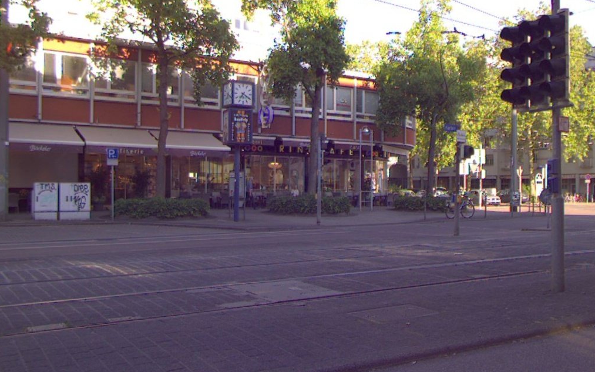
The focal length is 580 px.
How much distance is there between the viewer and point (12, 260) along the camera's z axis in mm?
9962

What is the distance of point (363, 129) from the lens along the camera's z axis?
32675 mm

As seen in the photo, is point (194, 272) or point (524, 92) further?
point (194, 272)

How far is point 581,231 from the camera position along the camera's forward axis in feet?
54.7

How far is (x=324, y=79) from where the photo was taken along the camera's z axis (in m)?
34.6

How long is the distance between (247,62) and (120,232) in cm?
1597

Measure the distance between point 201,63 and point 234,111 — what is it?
382 centimetres

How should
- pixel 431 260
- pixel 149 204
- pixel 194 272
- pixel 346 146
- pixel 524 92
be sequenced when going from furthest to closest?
pixel 346 146
pixel 149 204
pixel 431 260
pixel 194 272
pixel 524 92

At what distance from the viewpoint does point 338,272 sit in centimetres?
868

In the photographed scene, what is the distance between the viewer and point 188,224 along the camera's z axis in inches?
820

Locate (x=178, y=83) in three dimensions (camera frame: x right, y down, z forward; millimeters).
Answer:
(-6115, -5037, 29652)

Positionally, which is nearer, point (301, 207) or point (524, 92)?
point (524, 92)

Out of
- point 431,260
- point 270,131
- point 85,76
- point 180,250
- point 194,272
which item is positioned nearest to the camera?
point 194,272

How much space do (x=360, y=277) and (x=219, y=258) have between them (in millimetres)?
2985

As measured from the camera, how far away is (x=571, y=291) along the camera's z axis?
23.7ft

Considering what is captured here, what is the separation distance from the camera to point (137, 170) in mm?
29203

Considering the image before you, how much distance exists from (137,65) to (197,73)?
395 cm

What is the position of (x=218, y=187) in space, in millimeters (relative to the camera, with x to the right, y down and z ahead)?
(-4602, 59, 33555)

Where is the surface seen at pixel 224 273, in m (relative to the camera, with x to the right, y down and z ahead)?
(-1.06, 1.23, 8.45)

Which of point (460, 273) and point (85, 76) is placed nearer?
point (460, 273)

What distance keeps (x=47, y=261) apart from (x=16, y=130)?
16405mm

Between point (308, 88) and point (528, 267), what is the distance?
67.6 ft

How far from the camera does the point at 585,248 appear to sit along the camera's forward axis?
1218 centimetres
